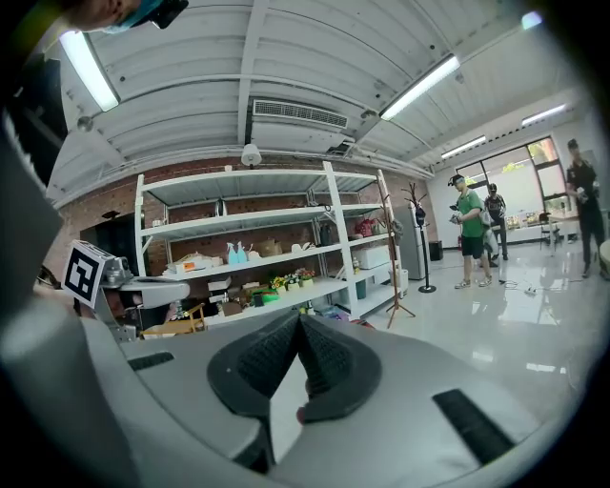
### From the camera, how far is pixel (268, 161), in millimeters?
1943mm

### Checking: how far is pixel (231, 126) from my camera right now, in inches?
60.1in

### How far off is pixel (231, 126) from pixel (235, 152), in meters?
0.388m

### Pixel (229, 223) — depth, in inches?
49.5in

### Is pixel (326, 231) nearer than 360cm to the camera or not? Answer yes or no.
Yes

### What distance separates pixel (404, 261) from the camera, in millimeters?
2518mm

